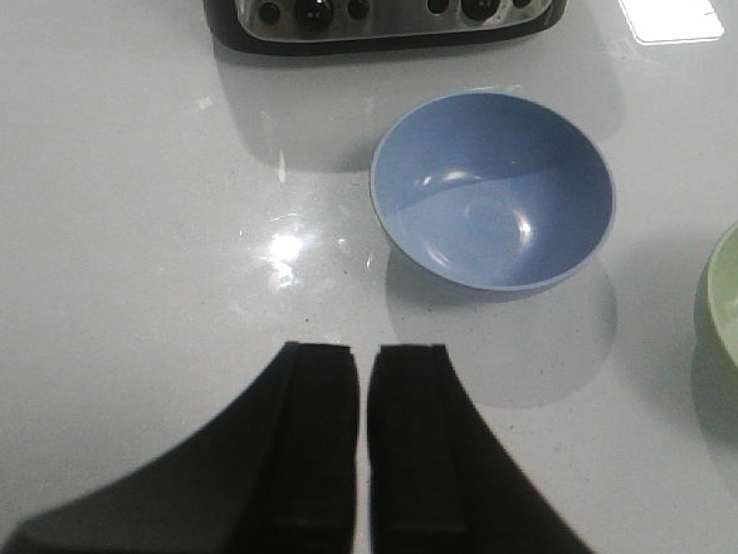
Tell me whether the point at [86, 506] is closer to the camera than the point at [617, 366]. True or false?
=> True
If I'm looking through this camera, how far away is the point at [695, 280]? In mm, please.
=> 377 mm
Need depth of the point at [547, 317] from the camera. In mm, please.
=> 365 mm
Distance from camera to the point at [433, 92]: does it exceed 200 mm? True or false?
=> True
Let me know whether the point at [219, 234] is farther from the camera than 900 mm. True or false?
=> False
